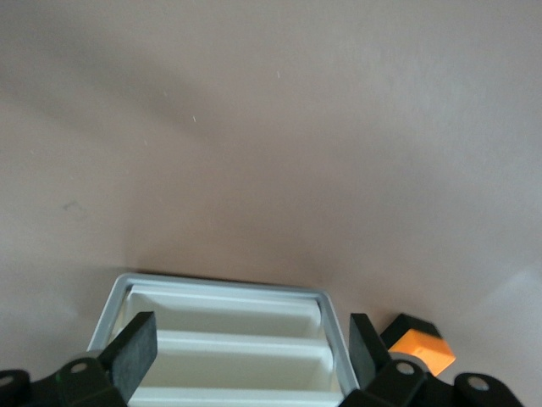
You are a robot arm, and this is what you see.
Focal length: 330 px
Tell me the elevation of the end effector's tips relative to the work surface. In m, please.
0.230 metres
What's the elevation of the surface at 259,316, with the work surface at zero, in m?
0.024 metres
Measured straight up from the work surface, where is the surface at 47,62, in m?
0.000 metres
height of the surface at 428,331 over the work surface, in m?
0.024 metres
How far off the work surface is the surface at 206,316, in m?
0.026 metres
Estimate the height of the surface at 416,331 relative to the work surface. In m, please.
0.032 metres
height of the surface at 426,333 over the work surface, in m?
0.029 metres
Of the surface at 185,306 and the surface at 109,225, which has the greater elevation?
the surface at 185,306
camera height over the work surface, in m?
0.339 metres
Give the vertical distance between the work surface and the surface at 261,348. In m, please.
0.091 metres
